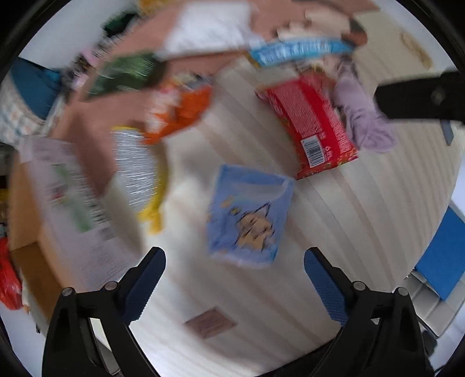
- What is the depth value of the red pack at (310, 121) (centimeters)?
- 15.1 cm.
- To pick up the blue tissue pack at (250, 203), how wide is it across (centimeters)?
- 8.3 cm.
